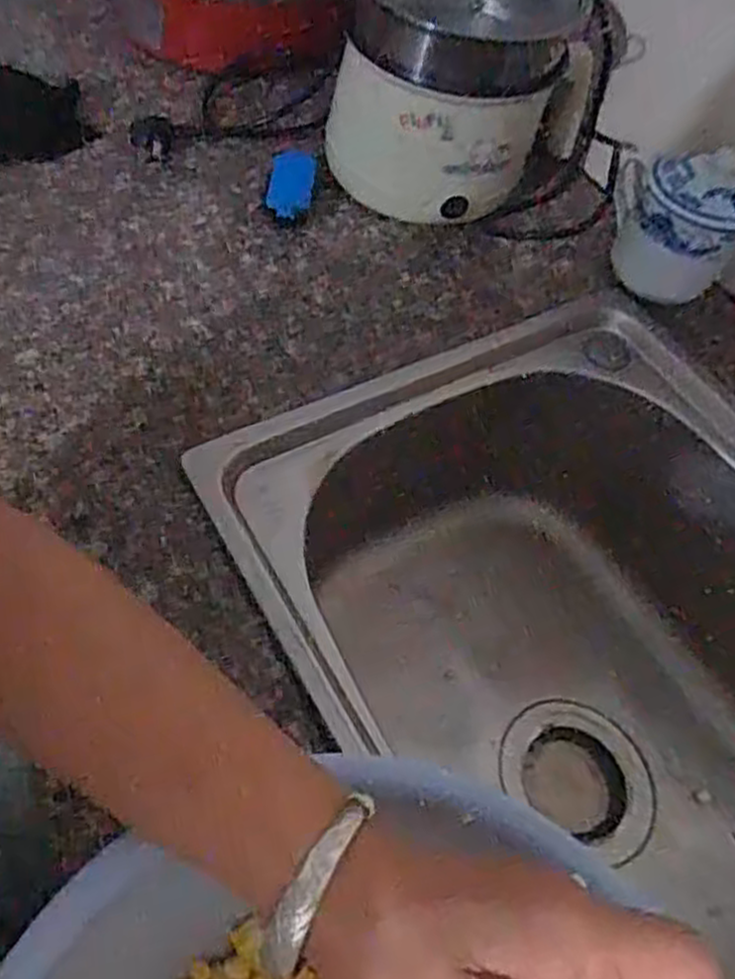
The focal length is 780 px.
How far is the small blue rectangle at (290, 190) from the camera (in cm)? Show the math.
Endpoints: (297, 150), (284, 222)
Actual size ≈ 6.2 cm
Size in the image = √((297 - 284)² + (222 - 150)²) = 73 px
Distance = focal length × actual size / size in the image = 780 × 6.2 / 73 = 66.2 cm
